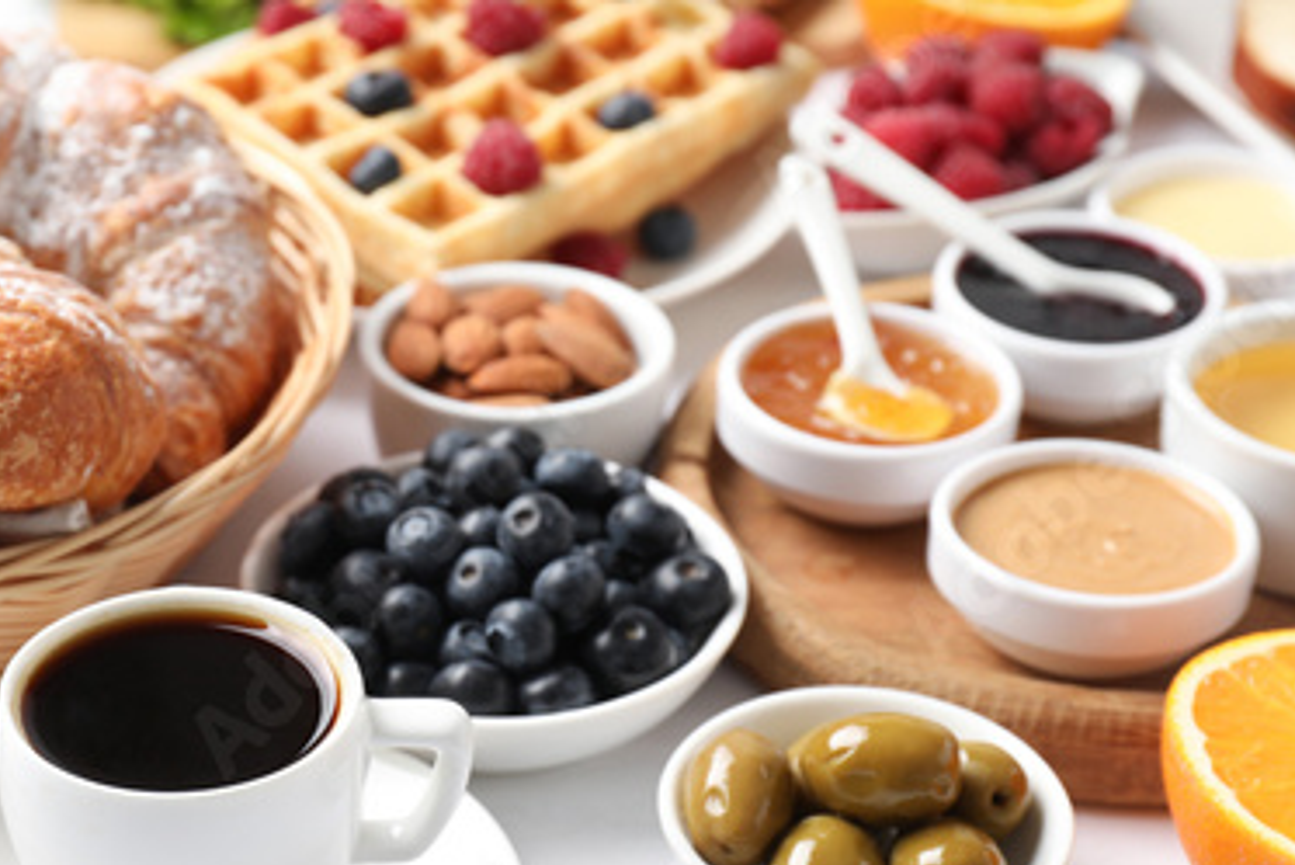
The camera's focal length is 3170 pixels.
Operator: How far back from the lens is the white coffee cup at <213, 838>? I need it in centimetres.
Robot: It's 55.4cm away.
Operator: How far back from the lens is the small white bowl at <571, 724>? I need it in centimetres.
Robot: It's 64.4cm away.
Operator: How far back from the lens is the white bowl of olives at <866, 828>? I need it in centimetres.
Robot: It's 61.0cm away.
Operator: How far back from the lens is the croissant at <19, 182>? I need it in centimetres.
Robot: It's 72.0cm away.
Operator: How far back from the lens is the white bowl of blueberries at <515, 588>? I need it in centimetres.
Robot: It's 66.2cm away.
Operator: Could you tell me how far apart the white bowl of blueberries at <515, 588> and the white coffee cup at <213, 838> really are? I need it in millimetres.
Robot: Straight line: 129mm.
